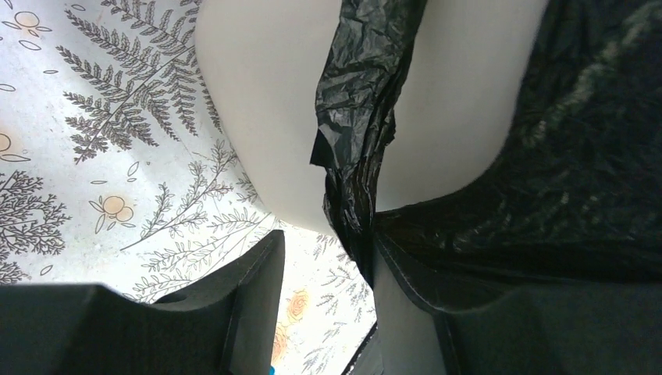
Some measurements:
Point (343,348) is further than point (230,187) by how much? A rough figure will do. Answer: 12 centimeters
How far is the bag near (359,156) from where the picture was taken? A rough figure will do. Answer: 11 centimeters
What depth would a depth sensor at the camera report for point (389,233)? A rough figure will do. Answer: 14 centimeters
camera to point (54,148) longer than camera to point (565,69)? Answer: yes
In the actual world, point (343,348) is how far from the bag near (359,156)? A rough figure will do. Answer: 30 centimeters
how far away is point (629,80) from the camera in this shot
A rough figure will do. Answer: 8 centimeters
What's the camera's distance to point (243,308)? A rough figure will do. Answer: 8 centimeters
